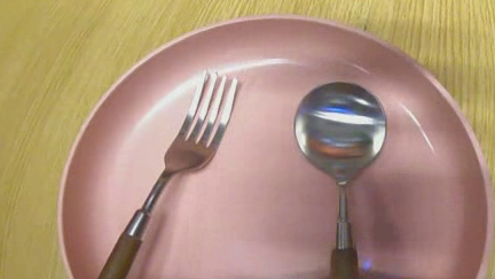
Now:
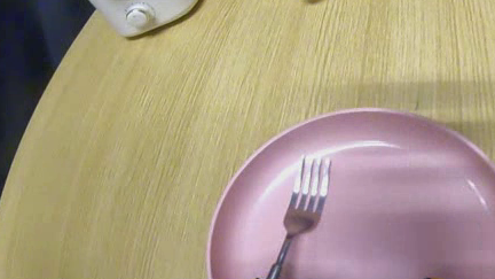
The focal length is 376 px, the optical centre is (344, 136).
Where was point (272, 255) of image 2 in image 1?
[139, 196]
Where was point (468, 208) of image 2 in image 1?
[417, 163]
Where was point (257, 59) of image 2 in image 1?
out of view
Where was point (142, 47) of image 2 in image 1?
out of view
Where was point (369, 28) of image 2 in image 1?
out of view
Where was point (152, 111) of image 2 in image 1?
[59, 20]
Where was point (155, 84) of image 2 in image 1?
out of view
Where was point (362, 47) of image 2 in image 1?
out of view
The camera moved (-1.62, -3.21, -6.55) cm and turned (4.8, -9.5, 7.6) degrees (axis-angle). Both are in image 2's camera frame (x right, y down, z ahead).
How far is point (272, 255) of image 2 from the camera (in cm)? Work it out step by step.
In image 1: (139, 196)
Lens distortion: too large to triangulate
Depth by eye: about 24.5 cm
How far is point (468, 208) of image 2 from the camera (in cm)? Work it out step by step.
In image 1: (417, 163)
Lens distortion: too large to triangulate
Depth by eye: about 23.4 cm
